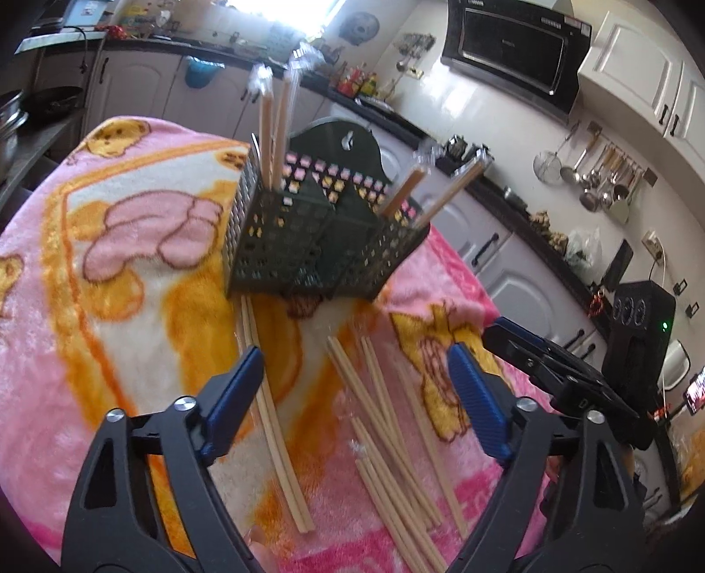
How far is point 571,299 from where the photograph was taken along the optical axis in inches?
22.55

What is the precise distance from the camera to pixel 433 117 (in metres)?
1.408

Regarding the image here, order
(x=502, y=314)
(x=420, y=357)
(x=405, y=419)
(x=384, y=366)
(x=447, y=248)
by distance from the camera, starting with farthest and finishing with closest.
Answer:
1. (x=502, y=314)
2. (x=447, y=248)
3. (x=420, y=357)
4. (x=384, y=366)
5. (x=405, y=419)

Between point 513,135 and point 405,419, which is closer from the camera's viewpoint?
point 405,419

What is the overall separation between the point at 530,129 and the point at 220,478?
1.599 meters

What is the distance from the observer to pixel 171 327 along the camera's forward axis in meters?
0.169

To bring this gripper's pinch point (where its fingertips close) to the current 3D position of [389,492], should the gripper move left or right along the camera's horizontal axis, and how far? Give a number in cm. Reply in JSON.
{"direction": "right", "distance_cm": 2.8}

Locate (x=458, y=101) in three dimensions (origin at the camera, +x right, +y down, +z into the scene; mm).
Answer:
(634, -1069, 1271)

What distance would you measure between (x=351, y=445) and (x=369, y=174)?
254 mm

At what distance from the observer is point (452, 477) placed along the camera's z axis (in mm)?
186

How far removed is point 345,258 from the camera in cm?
25.2

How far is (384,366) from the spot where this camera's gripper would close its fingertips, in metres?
0.135

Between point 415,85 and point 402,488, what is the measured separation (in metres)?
2.010

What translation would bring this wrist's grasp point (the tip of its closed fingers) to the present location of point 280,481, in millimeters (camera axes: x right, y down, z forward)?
(-44, 90, 1)

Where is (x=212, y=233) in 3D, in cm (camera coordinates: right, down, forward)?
(-15.0, -5.1, 26.2)

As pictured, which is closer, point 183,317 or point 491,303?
point 183,317

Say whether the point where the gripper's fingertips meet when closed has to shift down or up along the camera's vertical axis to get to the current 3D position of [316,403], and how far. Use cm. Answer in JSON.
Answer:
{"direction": "down", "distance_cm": 5.8}

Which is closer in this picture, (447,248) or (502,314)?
(447,248)

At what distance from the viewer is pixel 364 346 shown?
0.258m

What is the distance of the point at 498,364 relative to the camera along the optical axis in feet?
1.200

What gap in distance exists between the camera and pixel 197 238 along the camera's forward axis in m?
0.245

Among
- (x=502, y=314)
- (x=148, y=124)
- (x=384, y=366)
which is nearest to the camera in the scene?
(x=384, y=366)

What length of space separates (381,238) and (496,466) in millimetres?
275

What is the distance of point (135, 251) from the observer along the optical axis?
0.190 metres

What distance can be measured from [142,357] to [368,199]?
26.6 centimetres

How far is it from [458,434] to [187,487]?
26.3 cm

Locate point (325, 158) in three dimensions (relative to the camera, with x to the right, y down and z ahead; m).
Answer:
(-0.025, -0.116, 0.239)
